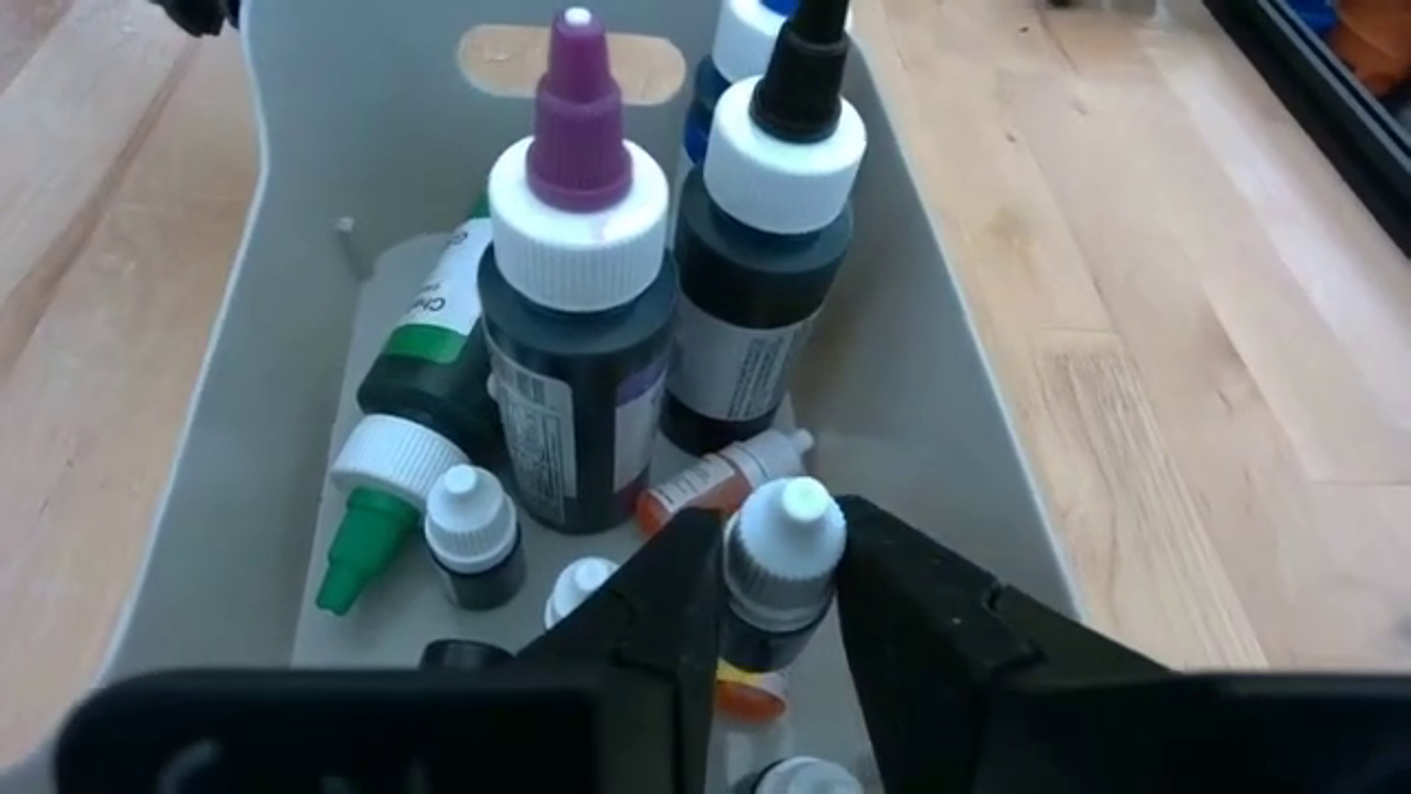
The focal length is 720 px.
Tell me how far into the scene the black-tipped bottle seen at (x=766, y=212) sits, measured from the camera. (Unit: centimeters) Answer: about 12.5 cm
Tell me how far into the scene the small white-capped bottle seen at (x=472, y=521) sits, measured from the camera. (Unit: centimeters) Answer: about 13.5 cm
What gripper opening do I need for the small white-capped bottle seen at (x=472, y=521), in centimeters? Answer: about 1.7 cm
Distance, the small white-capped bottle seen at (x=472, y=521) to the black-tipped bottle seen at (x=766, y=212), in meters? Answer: about 0.078 m
